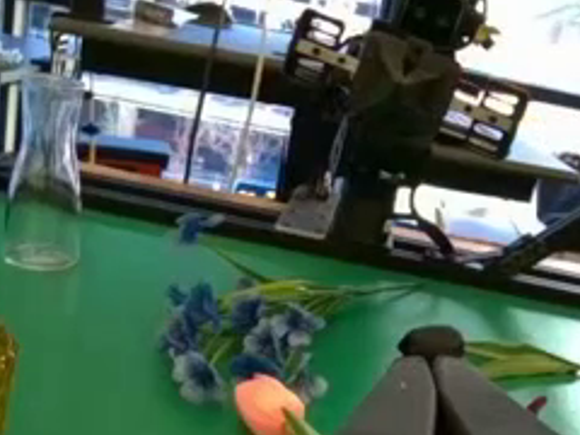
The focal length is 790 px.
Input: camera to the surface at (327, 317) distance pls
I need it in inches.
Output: 24.9 in
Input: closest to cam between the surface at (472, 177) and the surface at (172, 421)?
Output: the surface at (172, 421)
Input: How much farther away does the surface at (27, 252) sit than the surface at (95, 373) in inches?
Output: 5.5 in
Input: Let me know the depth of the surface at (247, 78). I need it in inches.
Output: 43.4 in
